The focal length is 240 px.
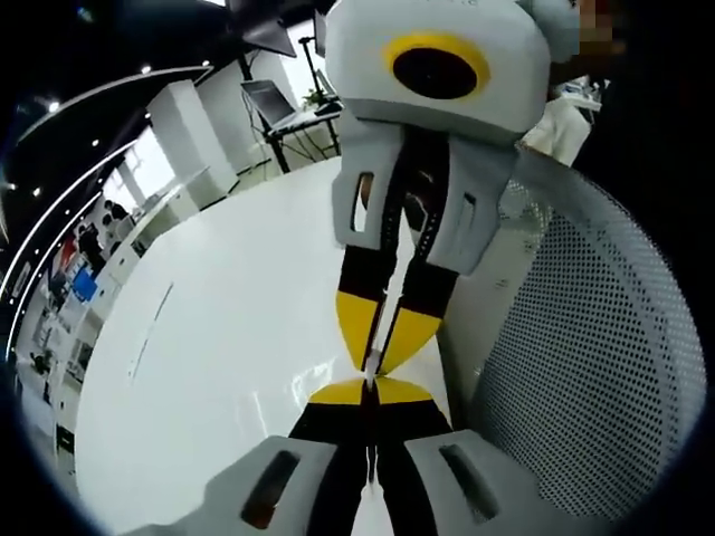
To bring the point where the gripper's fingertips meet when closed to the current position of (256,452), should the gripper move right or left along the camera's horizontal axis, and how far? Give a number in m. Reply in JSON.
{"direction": "left", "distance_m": 0.028}

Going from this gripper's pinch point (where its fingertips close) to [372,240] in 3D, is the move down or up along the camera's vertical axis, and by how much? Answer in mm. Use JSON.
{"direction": "up", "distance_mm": 64}

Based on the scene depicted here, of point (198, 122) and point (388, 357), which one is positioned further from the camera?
point (198, 122)

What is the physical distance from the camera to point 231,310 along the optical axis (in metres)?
0.332

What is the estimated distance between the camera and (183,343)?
1.014ft

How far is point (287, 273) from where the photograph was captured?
0.357 meters

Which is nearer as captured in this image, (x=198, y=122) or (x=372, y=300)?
(x=372, y=300)

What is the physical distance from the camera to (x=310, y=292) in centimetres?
31.6

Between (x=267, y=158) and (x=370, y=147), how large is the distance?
5.073 meters

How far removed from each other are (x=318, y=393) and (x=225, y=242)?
1.782 ft

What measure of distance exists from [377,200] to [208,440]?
0.320m

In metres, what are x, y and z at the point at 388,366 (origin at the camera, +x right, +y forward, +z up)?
(0.013, 0.127, -0.055)

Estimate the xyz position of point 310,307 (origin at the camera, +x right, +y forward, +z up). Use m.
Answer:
(-0.070, 0.296, -0.049)

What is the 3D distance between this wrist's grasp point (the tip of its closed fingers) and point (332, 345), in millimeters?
133

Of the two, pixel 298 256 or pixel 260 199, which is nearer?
pixel 298 256

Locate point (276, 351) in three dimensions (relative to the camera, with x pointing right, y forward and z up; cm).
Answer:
(-10.6, 26.1, -9.9)

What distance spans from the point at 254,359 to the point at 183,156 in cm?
471.7

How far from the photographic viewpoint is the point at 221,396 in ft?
0.744

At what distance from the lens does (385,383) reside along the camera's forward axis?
0.333 ft

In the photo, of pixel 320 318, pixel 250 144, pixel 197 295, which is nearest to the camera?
pixel 320 318

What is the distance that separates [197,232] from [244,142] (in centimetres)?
444.1

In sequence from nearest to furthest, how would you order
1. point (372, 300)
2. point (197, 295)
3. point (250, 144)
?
point (372, 300) < point (197, 295) < point (250, 144)

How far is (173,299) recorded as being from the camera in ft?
1.352

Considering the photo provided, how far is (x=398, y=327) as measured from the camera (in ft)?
0.380

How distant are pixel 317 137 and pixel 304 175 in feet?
7.559

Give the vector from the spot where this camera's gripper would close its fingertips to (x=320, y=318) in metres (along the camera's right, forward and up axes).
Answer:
(-0.051, 0.154, -0.009)

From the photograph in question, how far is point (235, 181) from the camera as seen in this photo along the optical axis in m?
3.952
